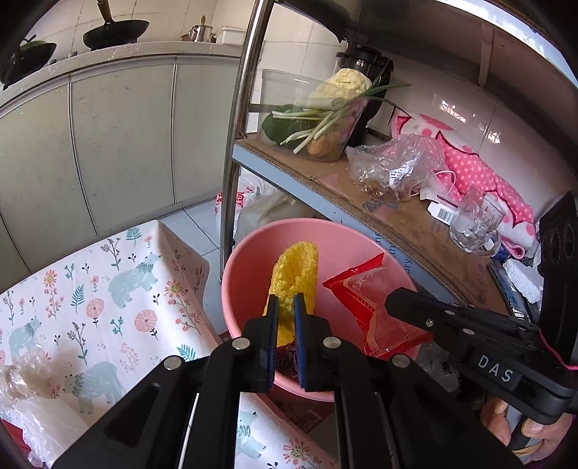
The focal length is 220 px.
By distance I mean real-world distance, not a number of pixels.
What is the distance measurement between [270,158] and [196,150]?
635 millimetres

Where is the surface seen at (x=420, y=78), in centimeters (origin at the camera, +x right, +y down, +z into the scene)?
(37.0, -46.4, 40.3)

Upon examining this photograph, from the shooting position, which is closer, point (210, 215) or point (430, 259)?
point (430, 259)

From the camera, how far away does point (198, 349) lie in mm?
148

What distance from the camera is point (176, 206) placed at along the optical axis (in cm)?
94.5

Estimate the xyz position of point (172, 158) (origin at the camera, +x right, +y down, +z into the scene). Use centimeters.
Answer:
(-47.2, -35.8, 77.5)

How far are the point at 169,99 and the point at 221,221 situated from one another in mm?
530

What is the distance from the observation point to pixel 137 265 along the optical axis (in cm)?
18.9

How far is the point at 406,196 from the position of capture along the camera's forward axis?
0.337m

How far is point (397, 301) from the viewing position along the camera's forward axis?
0.136 m

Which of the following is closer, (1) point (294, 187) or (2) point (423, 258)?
(2) point (423, 258)

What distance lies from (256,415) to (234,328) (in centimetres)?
7.1

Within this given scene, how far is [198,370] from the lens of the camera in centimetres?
6.9

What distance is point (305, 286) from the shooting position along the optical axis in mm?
130

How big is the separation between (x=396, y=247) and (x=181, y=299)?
0.864 feet

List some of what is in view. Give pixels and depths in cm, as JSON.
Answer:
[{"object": "pink basin", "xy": [249, 260], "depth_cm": 24.9}]

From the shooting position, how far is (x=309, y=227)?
29.4cm

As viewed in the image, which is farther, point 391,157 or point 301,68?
point 301,68
